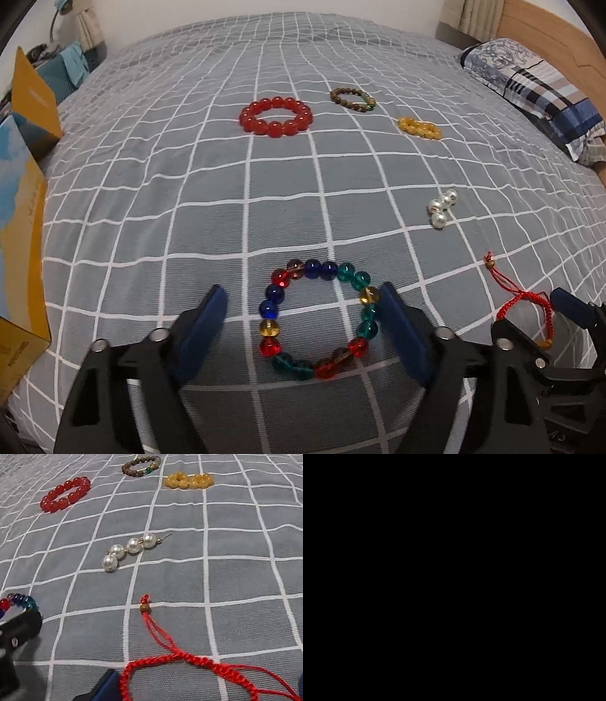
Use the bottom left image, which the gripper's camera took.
What depth would a depth sensor at the camera report for the spot at (211, 477)? Measure in cm. Number only. 23.9
Which is farther out, the spot at (103, 621) or the spot at (273, 664)? spot at (103, 621)
closer to camera: the spot at (237, 609) or the spot at (199, 664)? spot at (199, 664)
What's the straight distance from the spot at (150, 564) over to the spot at (103, 621)? Measure in cm. Number only. 5.2
Let me know the depth of the spot at (24, 653). Measure in cm. Number only. 13.8
How distant is the spot at (24, 653) from the spot at (273, 664)? Measure in cm. Number only. 15.9
